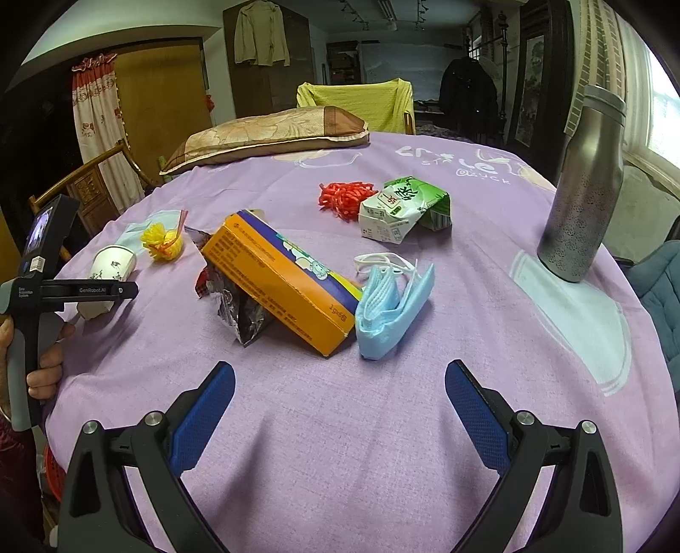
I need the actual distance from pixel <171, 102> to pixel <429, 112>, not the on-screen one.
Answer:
325.0 cm
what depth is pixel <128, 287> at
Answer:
19.9 cm
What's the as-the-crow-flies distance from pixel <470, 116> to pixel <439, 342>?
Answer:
234.7 cm
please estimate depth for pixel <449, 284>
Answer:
19.5 cm
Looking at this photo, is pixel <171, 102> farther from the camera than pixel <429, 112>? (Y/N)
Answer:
N
